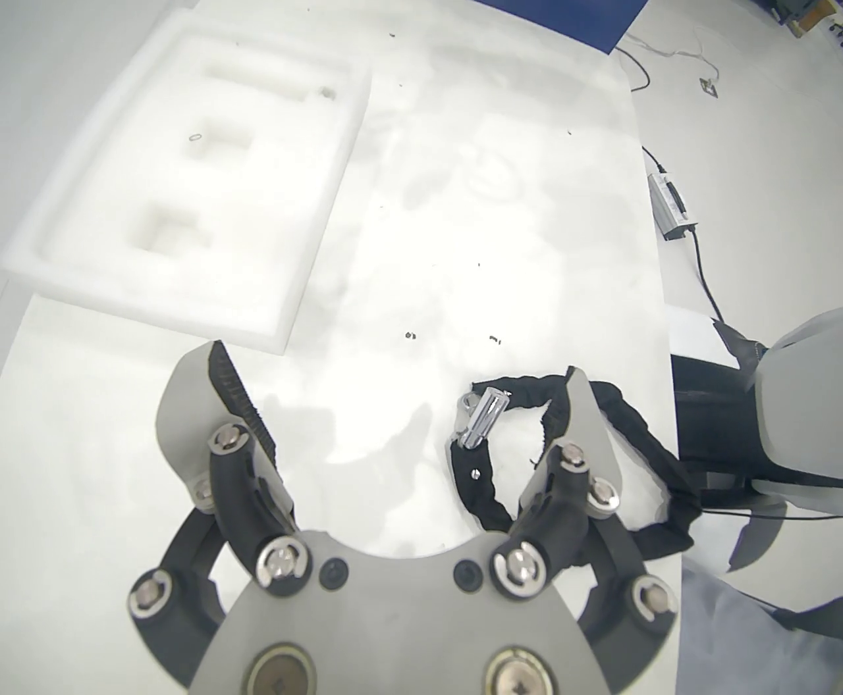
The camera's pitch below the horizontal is 69 deg.
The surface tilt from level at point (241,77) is 2 deg.
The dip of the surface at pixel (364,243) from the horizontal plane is 0 deg.
